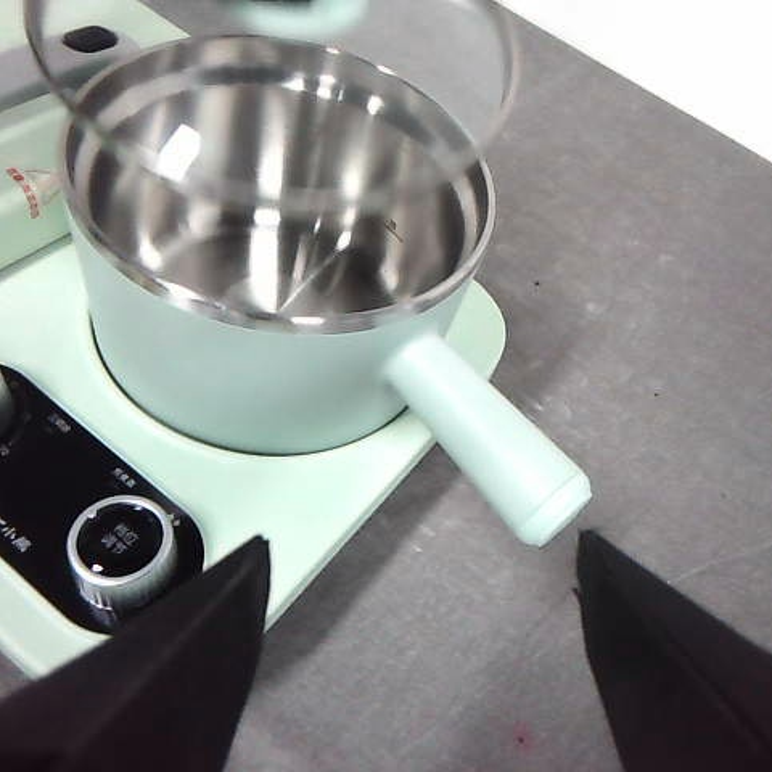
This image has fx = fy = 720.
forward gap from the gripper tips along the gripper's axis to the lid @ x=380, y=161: 218 mm.
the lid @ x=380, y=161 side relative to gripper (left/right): Left.
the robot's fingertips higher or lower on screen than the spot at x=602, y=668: Higher.
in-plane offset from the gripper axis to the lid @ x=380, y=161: Left 19 mm, then up 49 mm.
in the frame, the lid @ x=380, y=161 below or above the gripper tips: Above.
